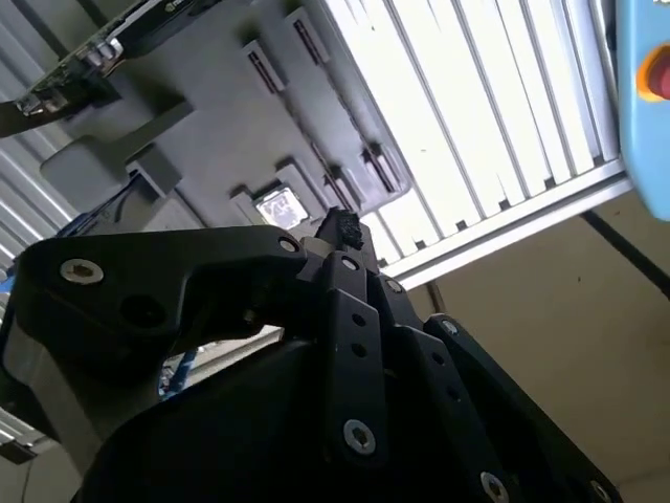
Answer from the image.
**Question:** Does the surface at column 318, row 65 sit beyond the 200 millimetres mark from the camera?
**Answer:** Yes

**Question:** Is the surface at column 644, row 170 further away from the camera than the surface at column 454, row 410?
**Answer:** Yes

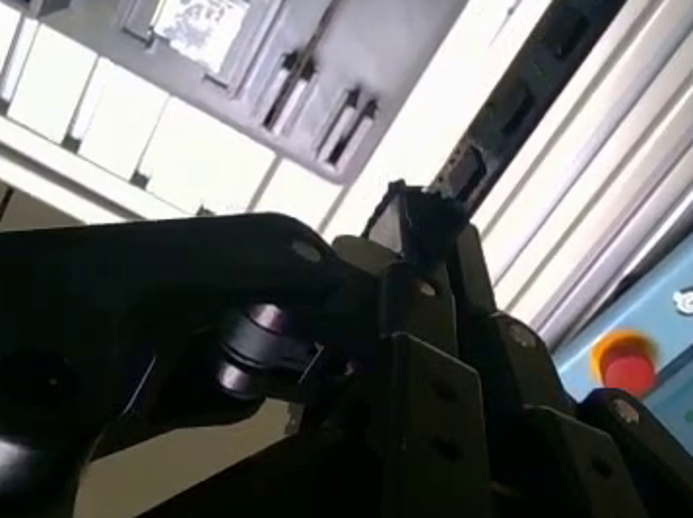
**Question:** Does the surface at column 45, row 82 sit beyond the 300 millimetres mark from the camera?
**Answer:** Yes

**Question:** Is the surface at column 593, row 468 further away from the camera than the surface at column 179, row 181?
**Answer:** No

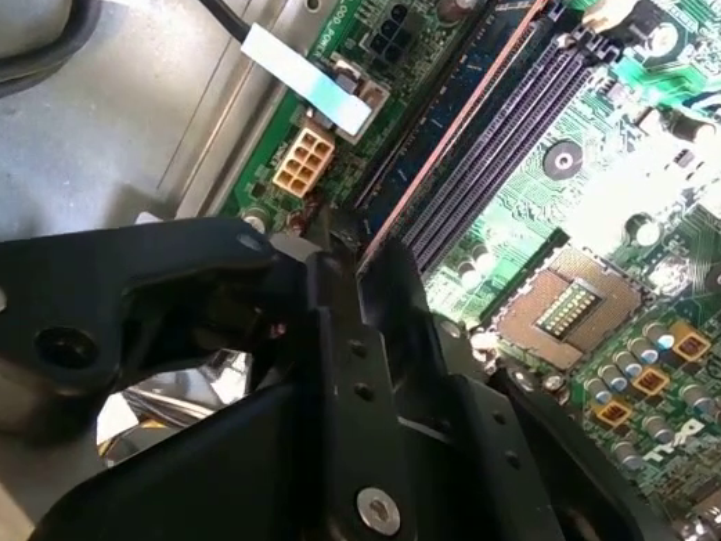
**Question:** Does the surface at column 500, row 136 sit beyond the 200 millimetres mark from the camera?
**Answer:** No

**Question:** Is the surface at column 296, row 175 further away from the camera than the surface at column 103, row 368?
**Answer:** Yes

